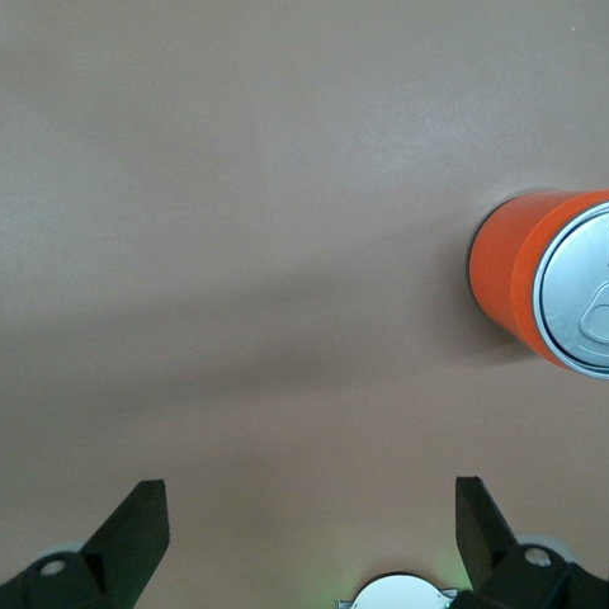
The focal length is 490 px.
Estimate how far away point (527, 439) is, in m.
0.68
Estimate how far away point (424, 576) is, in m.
0.73
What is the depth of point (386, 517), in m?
0.71
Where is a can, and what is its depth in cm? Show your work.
Pixel: (602, 278)
Edge pixels: (593, 190), (593, 376)
Apparent size = 376 − 190 = 186 px
Actual size ≈ 17.2 cm
Depth = focal length × actual size / apparent size = 490 × 17.2 / 186 = 45.3 cm
